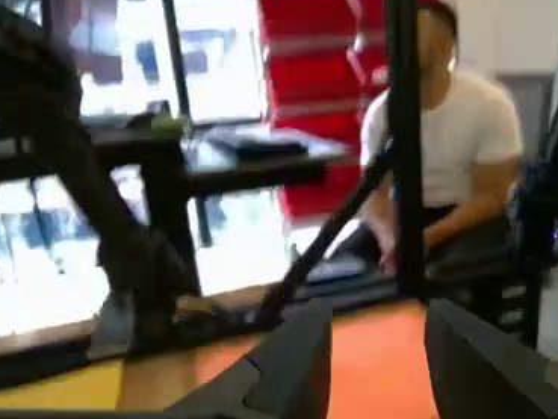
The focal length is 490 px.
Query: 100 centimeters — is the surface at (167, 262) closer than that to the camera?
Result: Yes.
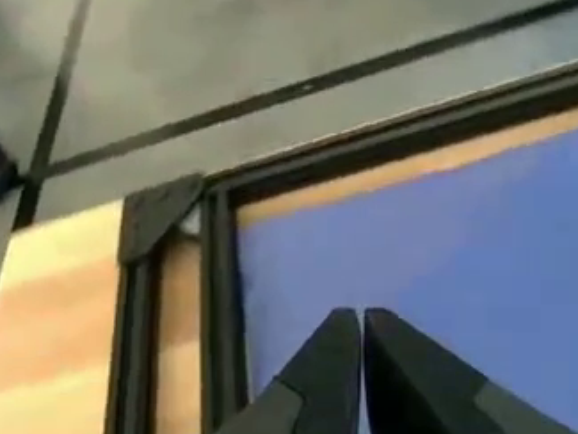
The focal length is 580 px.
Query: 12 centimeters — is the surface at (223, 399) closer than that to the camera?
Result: No.
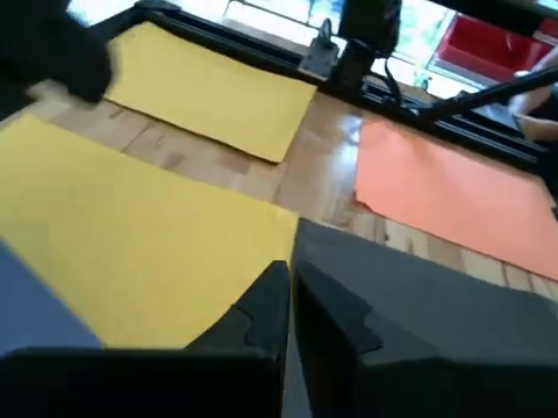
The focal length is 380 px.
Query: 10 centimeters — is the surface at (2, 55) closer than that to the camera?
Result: No.
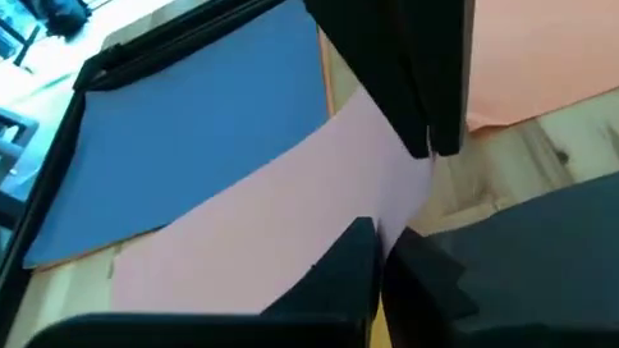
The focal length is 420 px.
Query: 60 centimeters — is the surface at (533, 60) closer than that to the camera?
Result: Yes.
